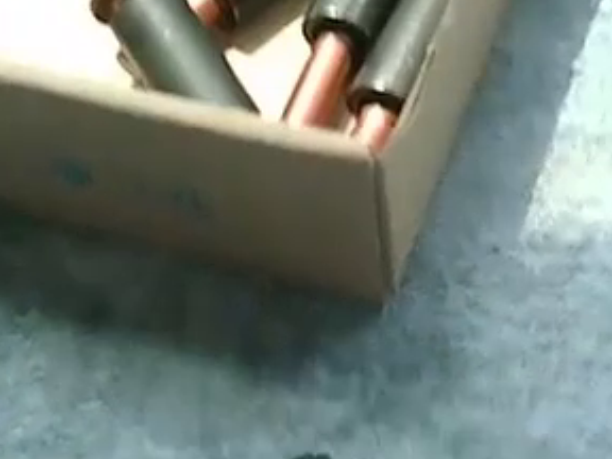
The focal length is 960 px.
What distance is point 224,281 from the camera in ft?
0.66

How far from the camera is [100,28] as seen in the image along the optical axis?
0.24 meters

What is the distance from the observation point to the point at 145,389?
0.624 feet

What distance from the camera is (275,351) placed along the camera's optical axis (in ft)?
0.63

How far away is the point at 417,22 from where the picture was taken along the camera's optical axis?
0.21m

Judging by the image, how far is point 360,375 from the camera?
186 mm

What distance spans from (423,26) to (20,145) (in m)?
0.09

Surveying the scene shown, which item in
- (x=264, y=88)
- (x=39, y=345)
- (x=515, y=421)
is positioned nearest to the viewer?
(x=515, y=421)

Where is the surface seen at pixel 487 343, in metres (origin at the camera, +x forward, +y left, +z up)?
(0.187, -0.036, -0.022)

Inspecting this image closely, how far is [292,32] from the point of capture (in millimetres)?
237

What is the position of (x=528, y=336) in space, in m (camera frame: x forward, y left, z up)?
(0.186, -0.044, -0.021)

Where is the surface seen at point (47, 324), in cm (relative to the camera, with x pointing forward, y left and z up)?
(20.1, 5.2, -2.0)

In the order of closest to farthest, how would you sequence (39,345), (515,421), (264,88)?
(515,421)
(39,345)
(264,88)

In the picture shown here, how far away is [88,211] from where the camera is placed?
204 millimetres

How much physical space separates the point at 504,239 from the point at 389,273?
3.0 centimetres

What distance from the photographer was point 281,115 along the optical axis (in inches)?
8.38

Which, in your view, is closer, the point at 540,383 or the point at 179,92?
the point at 540,383

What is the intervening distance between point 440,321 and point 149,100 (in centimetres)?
7.1

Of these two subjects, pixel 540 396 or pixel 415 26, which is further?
pixel 415 26

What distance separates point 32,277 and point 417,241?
3.18 inches

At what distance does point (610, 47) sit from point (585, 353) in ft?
0.27

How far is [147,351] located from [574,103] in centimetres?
11.0

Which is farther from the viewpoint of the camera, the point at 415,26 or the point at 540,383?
the point at 415,26
